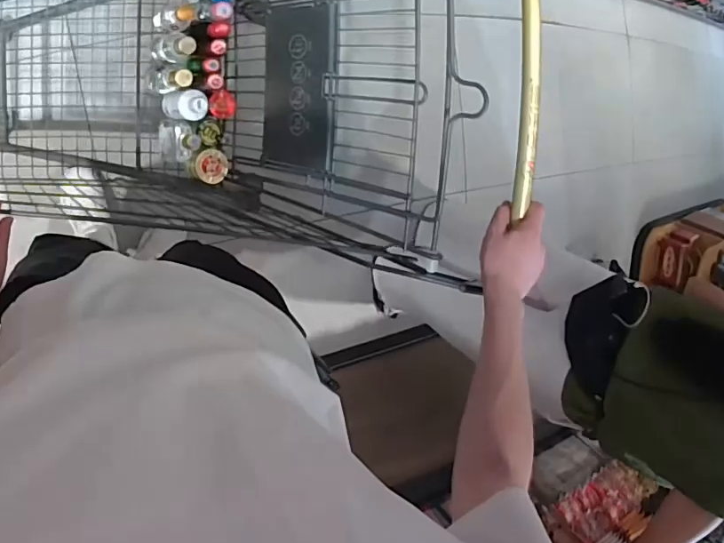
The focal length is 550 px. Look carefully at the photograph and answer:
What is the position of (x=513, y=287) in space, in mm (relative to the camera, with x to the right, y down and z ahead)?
(192, 16, 664)

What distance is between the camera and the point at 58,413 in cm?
26.2

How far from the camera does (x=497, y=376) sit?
573 millimetres

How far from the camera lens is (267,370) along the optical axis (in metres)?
0.457

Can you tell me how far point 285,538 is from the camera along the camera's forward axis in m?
0.237

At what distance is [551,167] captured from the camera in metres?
1.913

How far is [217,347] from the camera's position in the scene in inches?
17.23

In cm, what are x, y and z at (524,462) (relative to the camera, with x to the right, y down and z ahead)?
(17.2, 17.5, 50.2)

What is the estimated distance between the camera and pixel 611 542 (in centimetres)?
103.0

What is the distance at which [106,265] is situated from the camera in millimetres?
518

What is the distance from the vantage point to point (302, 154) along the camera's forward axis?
90.2 centimetres
